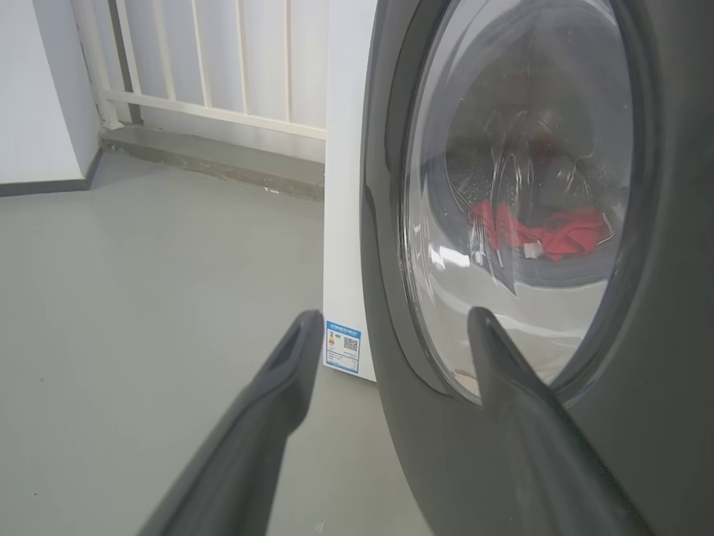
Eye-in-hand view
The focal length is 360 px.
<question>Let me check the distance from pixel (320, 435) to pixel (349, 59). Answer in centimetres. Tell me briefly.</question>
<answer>I get 55.0 centimetres.</answer>
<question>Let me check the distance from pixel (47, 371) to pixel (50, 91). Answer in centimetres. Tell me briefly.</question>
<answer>I get 94.7 centimetres.</answer>
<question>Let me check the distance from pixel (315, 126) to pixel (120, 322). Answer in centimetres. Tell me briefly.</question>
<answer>I get 92.5 centimetres.</answer>
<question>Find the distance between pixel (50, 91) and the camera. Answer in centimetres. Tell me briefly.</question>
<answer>It's 115.0 centimetres away.</answer>
